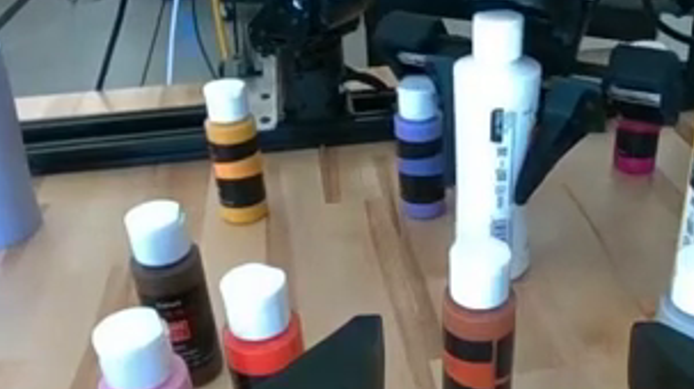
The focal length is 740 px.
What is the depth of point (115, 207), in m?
0.551
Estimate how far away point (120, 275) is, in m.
0.477
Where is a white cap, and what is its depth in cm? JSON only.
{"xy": [131, 339], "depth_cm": 27.4}
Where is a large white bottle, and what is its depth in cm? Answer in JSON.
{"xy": [498, 76], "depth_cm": 39.6}
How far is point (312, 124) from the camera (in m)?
0.627
